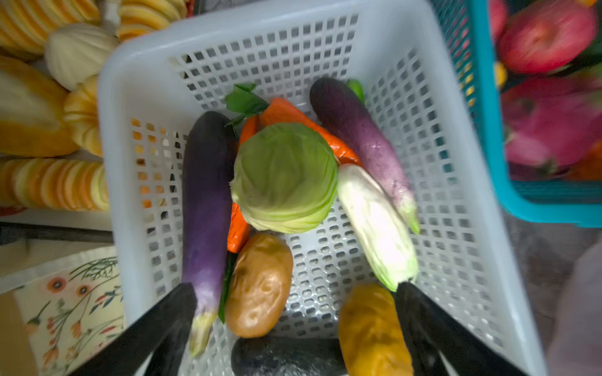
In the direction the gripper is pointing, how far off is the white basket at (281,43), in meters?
About 0.154 m.

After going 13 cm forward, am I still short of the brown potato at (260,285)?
No.

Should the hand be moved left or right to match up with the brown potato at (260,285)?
I'm going with left.

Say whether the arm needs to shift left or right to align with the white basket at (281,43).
That's left.

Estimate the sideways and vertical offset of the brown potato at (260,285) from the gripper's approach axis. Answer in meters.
Shift 0.031 m left and 0.082 m down.

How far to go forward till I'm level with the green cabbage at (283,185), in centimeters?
That'd be 8.4 cm.

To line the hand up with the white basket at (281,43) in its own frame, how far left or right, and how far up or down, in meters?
Shift 0.010 m left and 0.102 m up.

